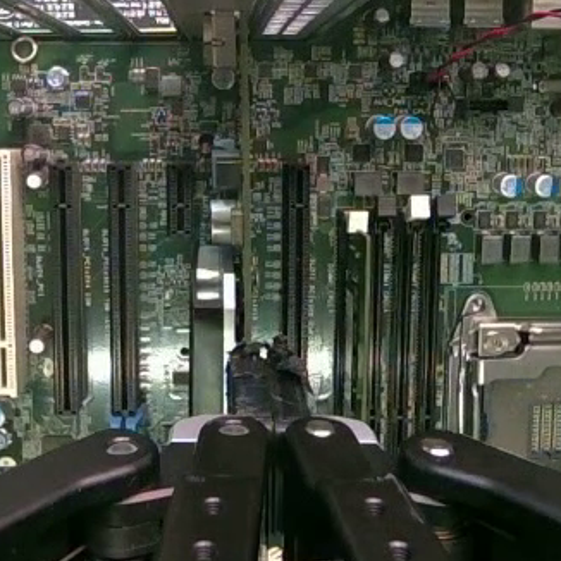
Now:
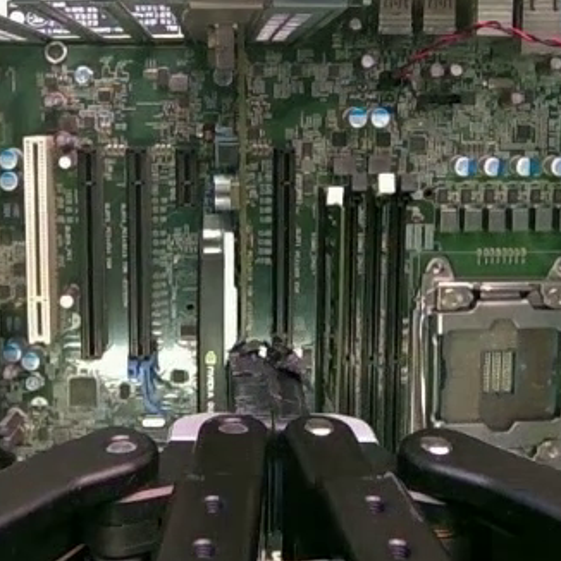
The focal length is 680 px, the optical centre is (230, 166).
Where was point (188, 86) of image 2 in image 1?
[182, 90]
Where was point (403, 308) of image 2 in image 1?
[437, 354]
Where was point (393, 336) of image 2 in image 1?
[425, 386]
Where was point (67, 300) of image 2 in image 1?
[38, 344]
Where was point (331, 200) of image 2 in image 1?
[353, 227]
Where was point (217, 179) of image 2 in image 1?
[215, 206]
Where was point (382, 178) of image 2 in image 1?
[415, 200]
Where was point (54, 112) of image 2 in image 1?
[22, 121]
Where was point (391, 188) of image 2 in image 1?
[425, 212]
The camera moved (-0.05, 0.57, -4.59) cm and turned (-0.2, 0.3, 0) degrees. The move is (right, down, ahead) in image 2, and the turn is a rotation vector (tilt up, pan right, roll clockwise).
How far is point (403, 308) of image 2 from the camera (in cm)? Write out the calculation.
Same point in image 1: (437, 354)
Lens distortion: small
With the camera's turn undone = (437, 354) rotated by (0.2, -0.3, 0) degrees = (433, 351)
Disparity in y = 351 - 308 = 43 px
Pixels from centre = 351 - 166 = 185 px
Depth = (focal length * move down - pixels from centre * move ahead) / disparity = (680 * 0.57 - 185 * (-4.59)) / 43 = (387.6 - (-849.15)) / 43 = 1236.75 / 43 = 28.8 cm
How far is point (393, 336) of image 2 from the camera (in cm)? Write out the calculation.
Same point in image 1: (425, 386)
Lens distortion: small
With the camera's turn undone = (425, 386) rotated by (0.2, -0.3, 0) degrees = (421, 383)
Disparity in y = 383 - 336 = 47 px
Pixels from centre = 383 - 166 = 217 px
Depth = (focal length * move down - pixels from centre * move ahead) / disparity = (680 * 0.57 - 217 * (-4.59)) / 47 = (387.6 - (-996.03)) / 47 = 1383.63 / 47 = 29.4 cm
